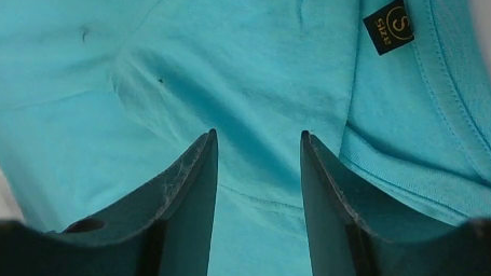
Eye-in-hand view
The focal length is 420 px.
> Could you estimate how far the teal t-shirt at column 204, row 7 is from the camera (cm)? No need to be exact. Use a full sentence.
The teal t-shirt at column 204, row 7 is at a depth of 21 cm.
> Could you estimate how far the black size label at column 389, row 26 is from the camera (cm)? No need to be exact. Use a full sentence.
The black size label at column 389, row 26 is at a depth of 16 cm.
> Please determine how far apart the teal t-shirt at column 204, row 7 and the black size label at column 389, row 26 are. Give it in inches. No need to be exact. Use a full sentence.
Between the teal t-shirt at column 204, row 7 and the black size label at column 389, row 26, the distance is 4 in.
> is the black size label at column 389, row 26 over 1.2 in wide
no
